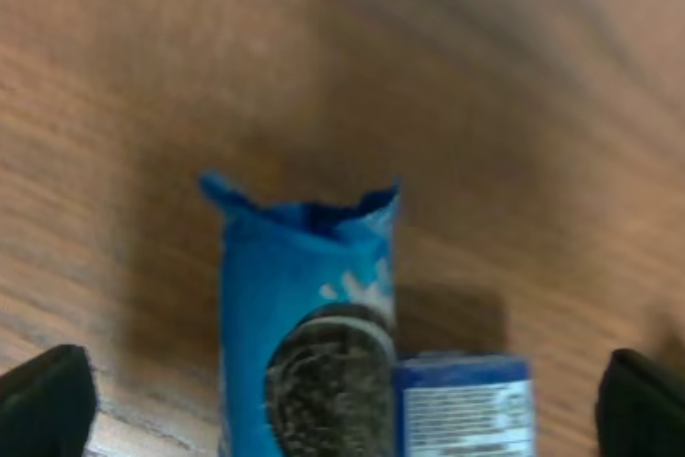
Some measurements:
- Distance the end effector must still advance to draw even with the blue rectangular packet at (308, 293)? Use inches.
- ~1.2 in
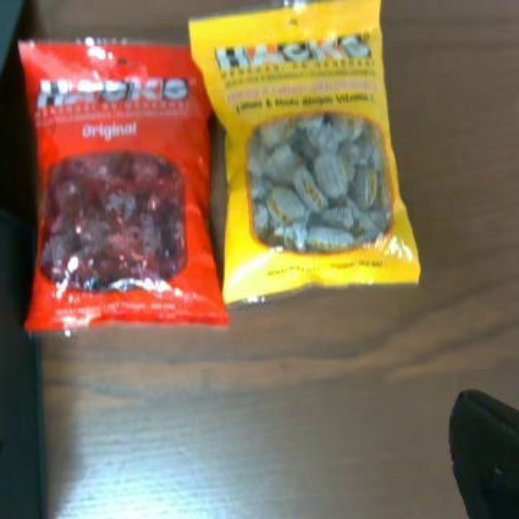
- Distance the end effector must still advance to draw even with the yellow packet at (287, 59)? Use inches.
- ~8.3 in
